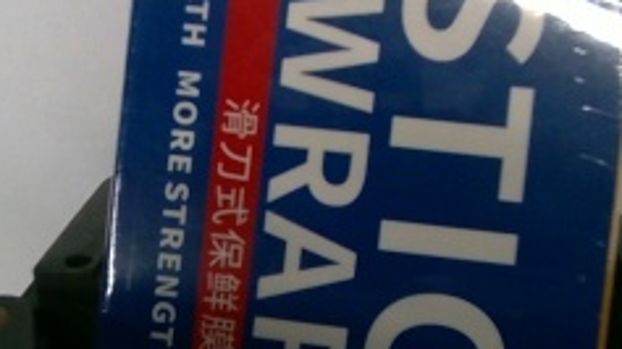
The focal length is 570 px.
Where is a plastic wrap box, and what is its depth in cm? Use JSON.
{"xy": [381, 148], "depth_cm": 5.8}
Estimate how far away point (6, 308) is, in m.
0.068
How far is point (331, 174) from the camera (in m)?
0.059
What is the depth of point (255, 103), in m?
0.060
